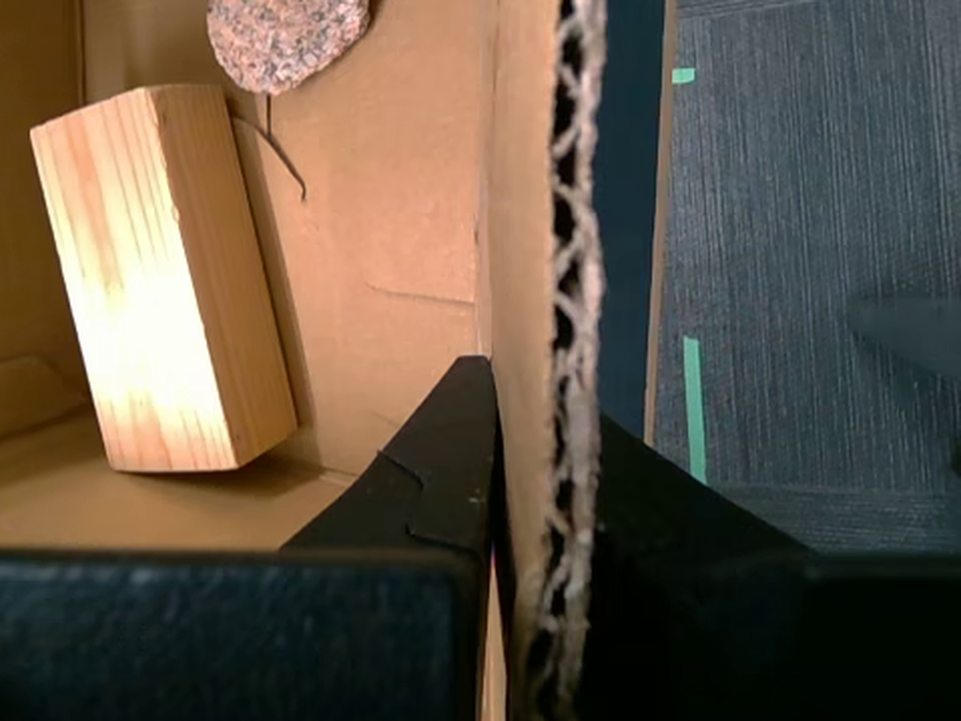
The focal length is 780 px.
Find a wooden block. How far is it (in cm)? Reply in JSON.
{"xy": [141, 173], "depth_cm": 24.2}
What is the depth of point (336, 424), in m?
0.268
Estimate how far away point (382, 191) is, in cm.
24.6
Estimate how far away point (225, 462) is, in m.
0.247
